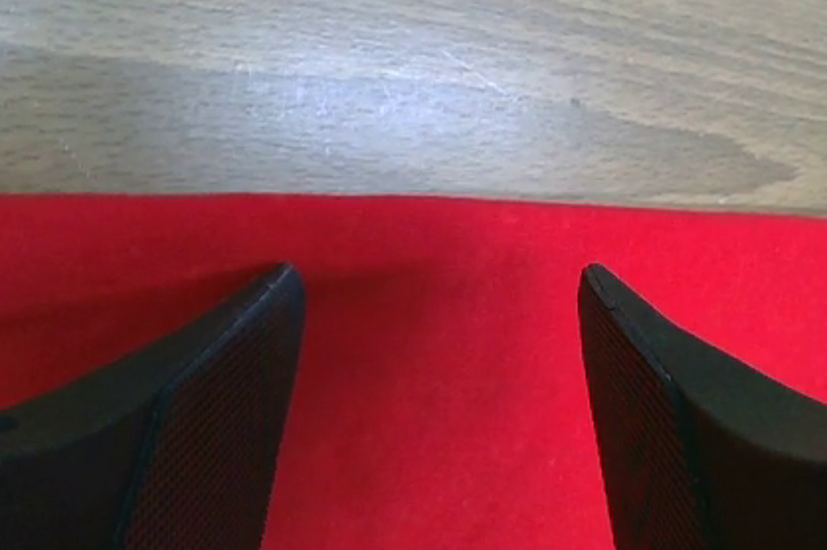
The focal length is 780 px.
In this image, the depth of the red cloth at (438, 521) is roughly 17.4 centimeters.
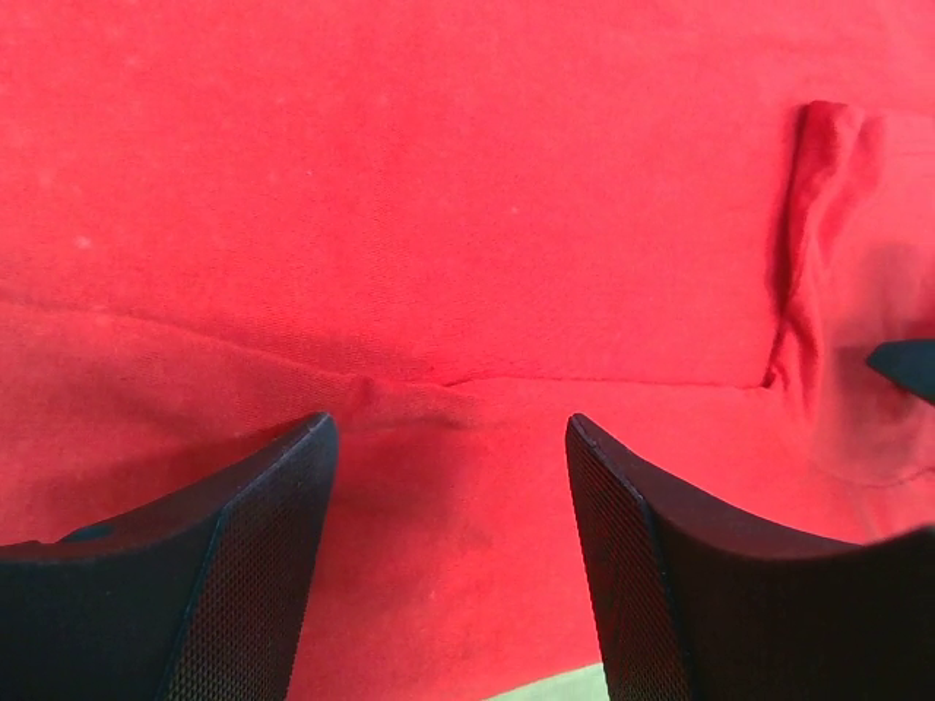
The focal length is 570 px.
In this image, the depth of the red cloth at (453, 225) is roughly 17.1 centimeters.
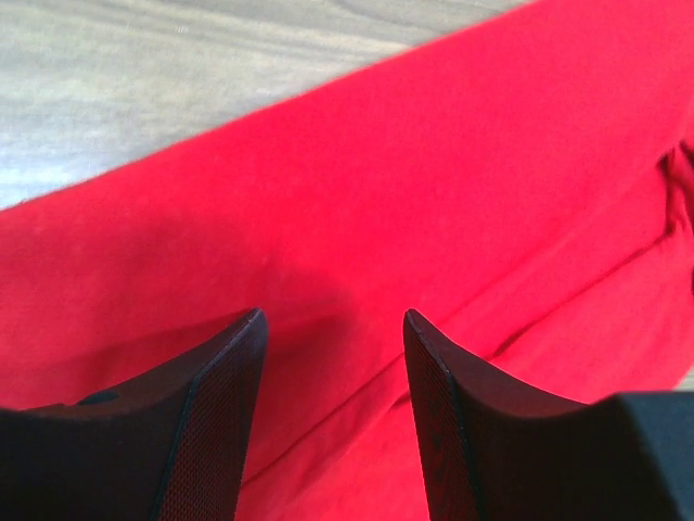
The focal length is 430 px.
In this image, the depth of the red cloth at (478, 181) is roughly 19.2 centimeters.
